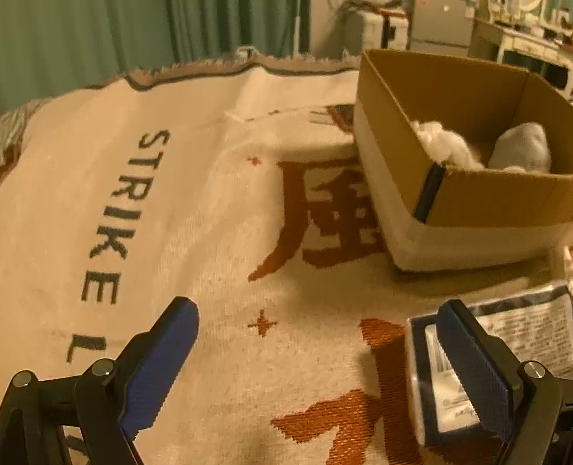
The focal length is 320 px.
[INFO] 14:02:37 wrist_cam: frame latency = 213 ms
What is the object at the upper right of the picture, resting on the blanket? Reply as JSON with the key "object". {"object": "open cardboard box"}
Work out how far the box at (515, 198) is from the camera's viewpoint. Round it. Around 0.15m.
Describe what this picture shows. A gripper's two fingers reach over a cream blanket with dark lettering and reddish-brown characters, where an open box and a package with a printed label are lying.
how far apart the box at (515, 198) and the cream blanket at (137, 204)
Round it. 0.31m
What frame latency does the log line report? 213 ms
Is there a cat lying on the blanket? No, there is no cat on the blanket.
